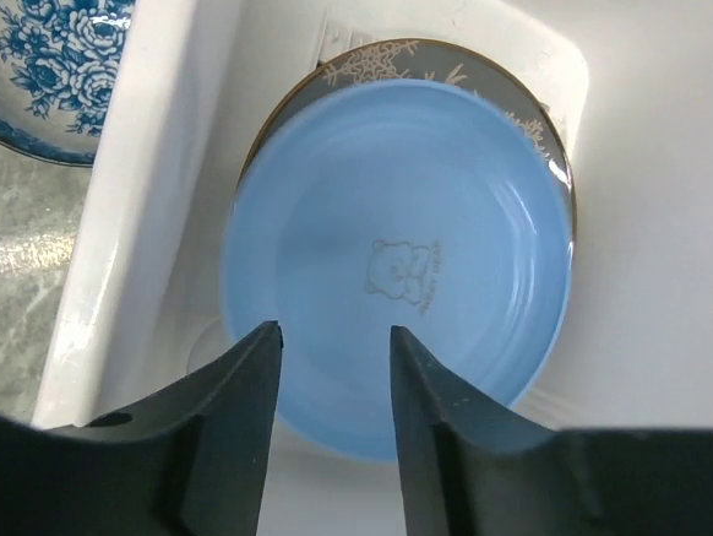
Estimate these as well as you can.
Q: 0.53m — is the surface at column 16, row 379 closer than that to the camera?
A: yes
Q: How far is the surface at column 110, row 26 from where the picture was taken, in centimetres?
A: From the lens, the surface at column 110, row 26 is about 24.1cm away.
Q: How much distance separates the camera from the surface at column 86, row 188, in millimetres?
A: The z-distance from the camera to the surface at column 86, row 188 is 255mm.
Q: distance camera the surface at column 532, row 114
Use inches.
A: The surface at column 532, row 114 sits 11.1in from the camera.
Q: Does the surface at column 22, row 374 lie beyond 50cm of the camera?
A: no
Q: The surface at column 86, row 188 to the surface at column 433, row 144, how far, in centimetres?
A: The real-world distance between the surface at column 86, row 188 and the surface at column 433, row 144 is approximately 18.5cm.
